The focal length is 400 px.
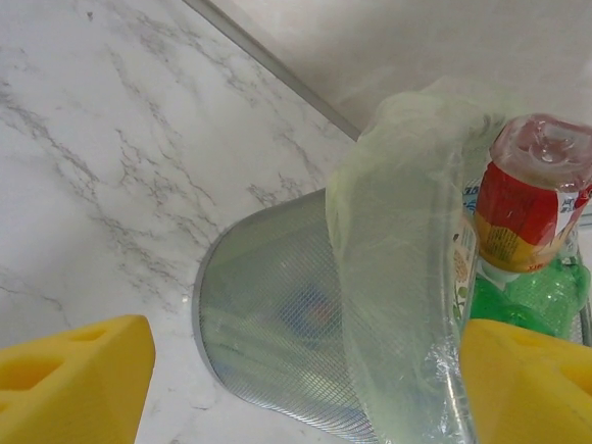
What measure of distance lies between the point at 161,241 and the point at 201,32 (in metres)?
0.250

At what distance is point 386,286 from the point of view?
206 millimetres

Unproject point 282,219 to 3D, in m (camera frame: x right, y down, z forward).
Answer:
(-0.012, -0.002, 0.348)

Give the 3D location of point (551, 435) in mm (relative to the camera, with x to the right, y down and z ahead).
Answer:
(40, 33, 61)

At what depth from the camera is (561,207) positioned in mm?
211

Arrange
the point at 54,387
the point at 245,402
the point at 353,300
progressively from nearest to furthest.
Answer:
the point at 54,387 < the point at 353,300 < the point at 245,402

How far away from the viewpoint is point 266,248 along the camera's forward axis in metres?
0.335

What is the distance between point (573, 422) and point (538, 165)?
0.192 meters

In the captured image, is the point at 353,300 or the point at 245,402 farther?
the point at 245,402

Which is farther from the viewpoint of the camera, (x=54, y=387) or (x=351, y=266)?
(x=351, y=266)

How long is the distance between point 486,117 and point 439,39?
269mm

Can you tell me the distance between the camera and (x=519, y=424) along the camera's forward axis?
7.0 centimetres

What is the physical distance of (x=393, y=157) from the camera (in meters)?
0.225

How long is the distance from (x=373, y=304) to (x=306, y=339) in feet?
0.238

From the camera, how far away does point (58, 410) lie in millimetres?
63

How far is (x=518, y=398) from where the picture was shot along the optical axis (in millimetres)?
70

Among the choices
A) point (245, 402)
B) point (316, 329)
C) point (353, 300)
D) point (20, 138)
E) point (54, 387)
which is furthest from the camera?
point (245, 402)

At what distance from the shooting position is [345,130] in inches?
24.48

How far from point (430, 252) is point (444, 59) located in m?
0.394

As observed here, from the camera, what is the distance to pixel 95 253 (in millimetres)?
348

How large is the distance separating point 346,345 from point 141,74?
33.5cm

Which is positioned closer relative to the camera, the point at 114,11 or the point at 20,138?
the point at 20,138

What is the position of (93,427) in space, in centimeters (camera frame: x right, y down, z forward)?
(-3.7, 3.7, 7.3)
